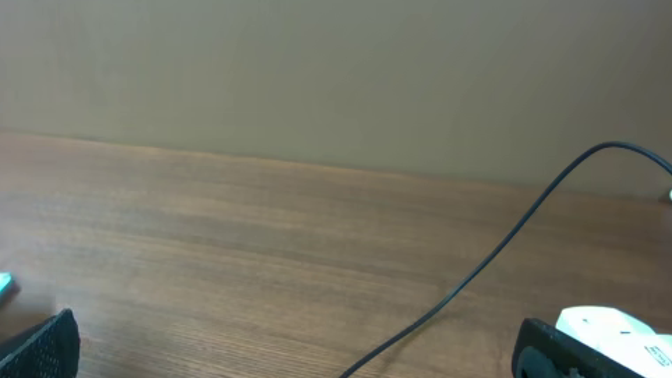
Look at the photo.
Which one is deeper in the image, the surface at column 142, row 296 or the surface at column 75, row 140? -> the surface at column 75, row 140
If I'm looking through this camera, how far away is the surface at column 148, row 151 (cm)? -> about 66.1 cm
Please report the distance between the lens and the surface at column 214, row 56. I need it in cm. -> about 60.4 cm
Depth reading at the surface at column 214, row 208 (cm)? -> about 51.8 cm
Find the distance between the surface at column 597, row 142 and the camera. I need it in cm. -> about 57.8 cm
Distance of the surface at column 597, row 142 relative to the surface at column 233, row 338 (cm)? -> about 49.2 cm
Compute the depth of the surface at column 233, row 338 in camera coordinates. I need it in cm. -> about 34.2 cm
